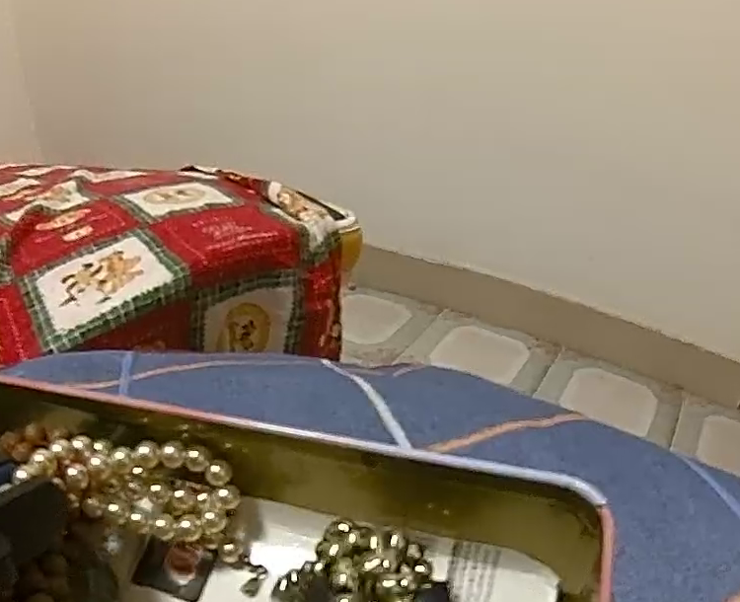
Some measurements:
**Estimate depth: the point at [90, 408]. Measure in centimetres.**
Around 15 cm.

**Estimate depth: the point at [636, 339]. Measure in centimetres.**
Around 122 cm.

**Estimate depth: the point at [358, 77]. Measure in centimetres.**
Around 130 cm.

